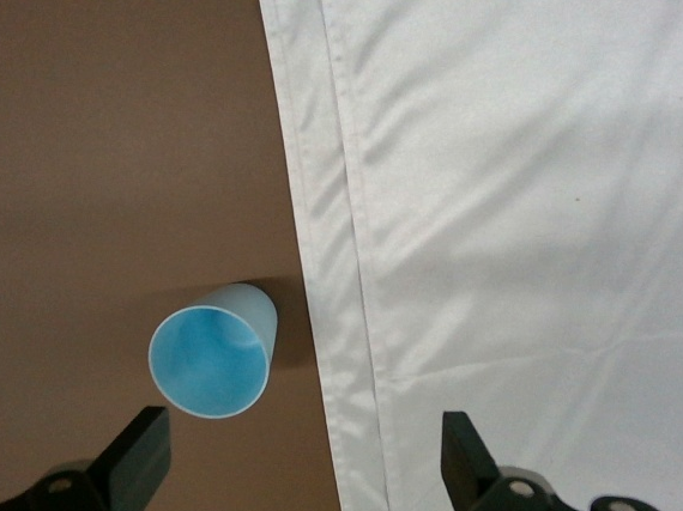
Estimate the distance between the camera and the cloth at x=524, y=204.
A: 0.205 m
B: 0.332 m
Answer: B
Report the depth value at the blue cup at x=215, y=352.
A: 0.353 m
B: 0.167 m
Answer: A
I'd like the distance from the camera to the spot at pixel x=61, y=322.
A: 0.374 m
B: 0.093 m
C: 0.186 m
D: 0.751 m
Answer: A
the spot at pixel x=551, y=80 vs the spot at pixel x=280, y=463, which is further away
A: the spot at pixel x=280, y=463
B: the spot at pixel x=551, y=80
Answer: A
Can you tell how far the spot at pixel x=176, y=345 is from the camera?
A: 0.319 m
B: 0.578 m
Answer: A
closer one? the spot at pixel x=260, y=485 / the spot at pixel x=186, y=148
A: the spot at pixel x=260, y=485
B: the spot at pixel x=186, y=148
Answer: B
